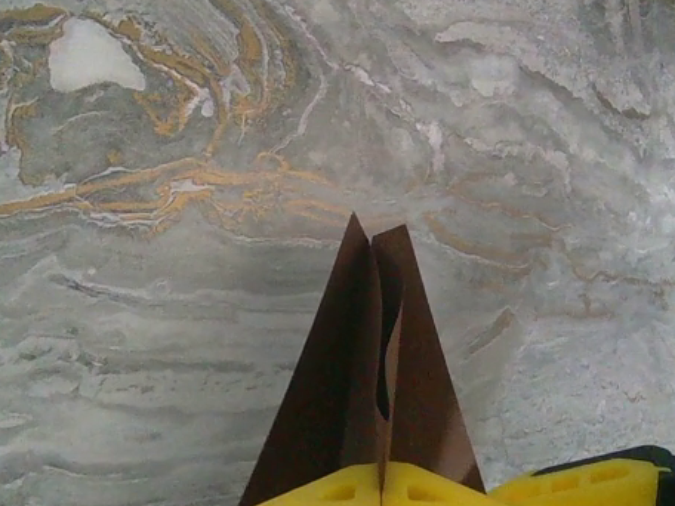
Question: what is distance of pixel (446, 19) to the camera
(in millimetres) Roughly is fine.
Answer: approximately 201 mm

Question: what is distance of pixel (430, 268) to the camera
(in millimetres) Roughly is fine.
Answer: approximately 193 mm

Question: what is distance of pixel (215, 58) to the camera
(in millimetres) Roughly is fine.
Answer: approximately 162 mm

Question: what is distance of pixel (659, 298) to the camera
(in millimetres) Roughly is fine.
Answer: approximately 253 mm

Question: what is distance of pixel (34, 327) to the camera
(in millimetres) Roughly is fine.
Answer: approximately 138 mm

